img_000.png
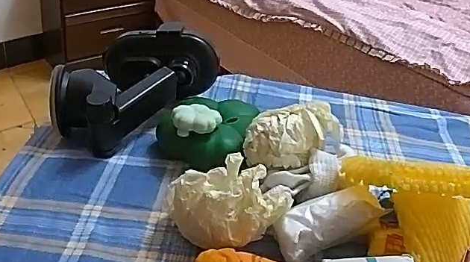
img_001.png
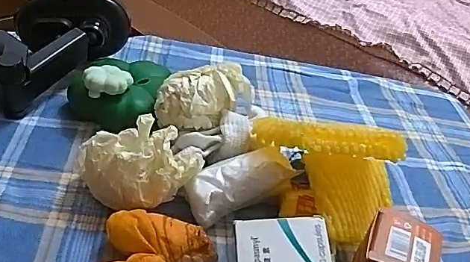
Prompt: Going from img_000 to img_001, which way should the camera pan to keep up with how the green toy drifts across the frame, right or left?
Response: left

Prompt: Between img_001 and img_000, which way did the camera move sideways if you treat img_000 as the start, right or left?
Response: right

